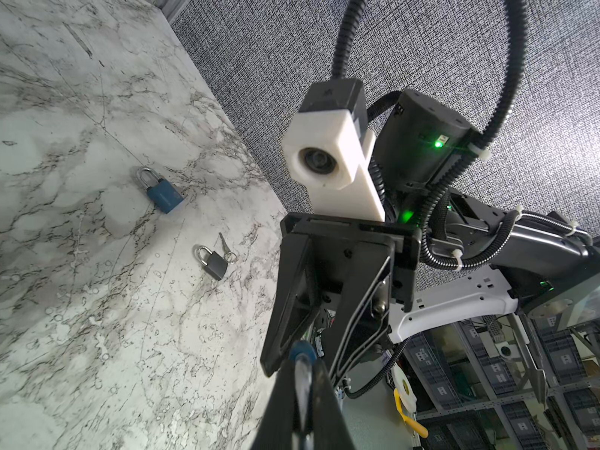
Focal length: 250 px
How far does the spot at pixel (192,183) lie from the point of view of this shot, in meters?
Roughly 0.411 meters.

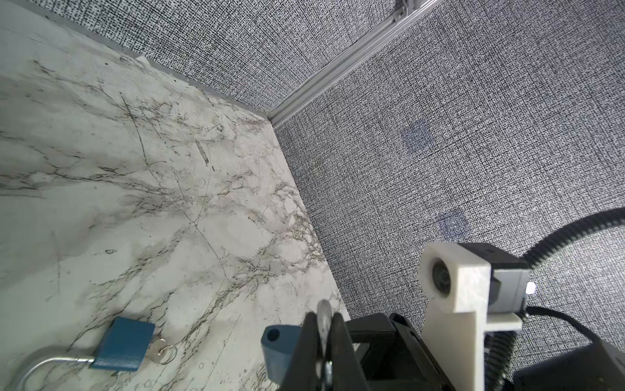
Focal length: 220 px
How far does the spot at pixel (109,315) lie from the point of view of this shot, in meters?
Roughly 0.207 meters.

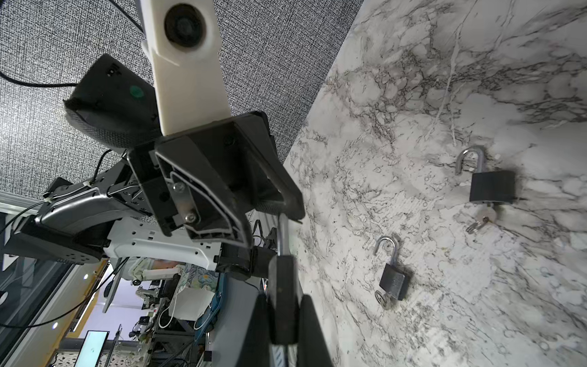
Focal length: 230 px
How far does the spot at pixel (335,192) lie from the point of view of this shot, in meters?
Roughly 0.442 meters.

